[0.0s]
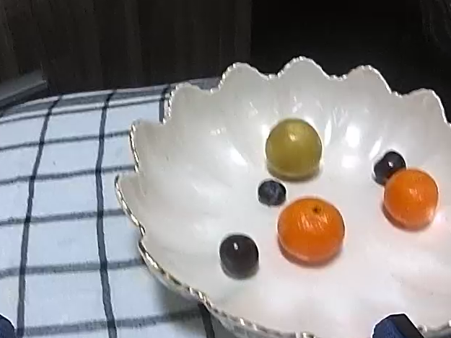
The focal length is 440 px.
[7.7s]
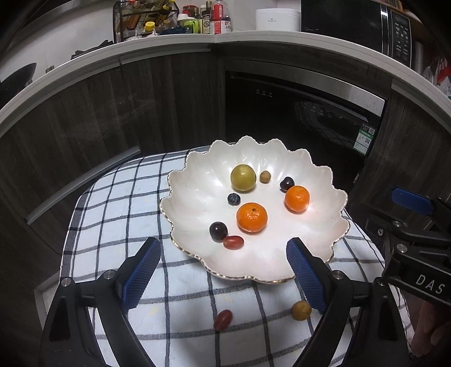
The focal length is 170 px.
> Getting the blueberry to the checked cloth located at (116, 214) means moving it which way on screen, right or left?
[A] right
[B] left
B
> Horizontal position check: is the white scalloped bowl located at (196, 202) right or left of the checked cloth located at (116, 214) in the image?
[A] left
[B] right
B
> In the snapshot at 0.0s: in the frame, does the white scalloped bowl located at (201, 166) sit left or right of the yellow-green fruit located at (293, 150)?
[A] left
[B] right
A
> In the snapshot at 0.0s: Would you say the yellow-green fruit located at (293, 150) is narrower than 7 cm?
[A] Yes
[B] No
A
